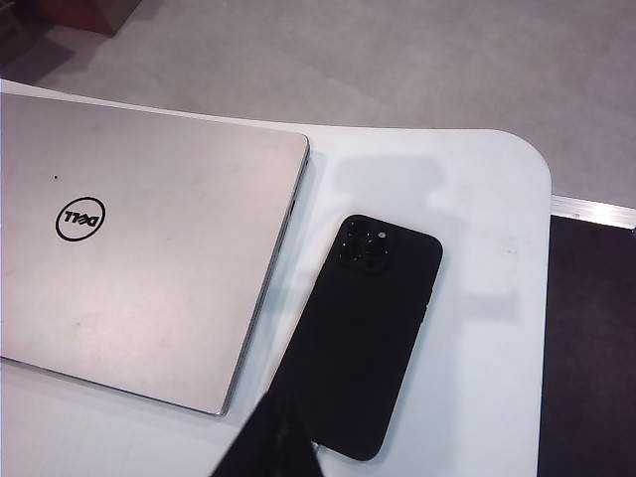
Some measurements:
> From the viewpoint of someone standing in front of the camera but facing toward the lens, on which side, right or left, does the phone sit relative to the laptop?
left
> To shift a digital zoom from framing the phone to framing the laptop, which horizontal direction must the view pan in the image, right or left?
left
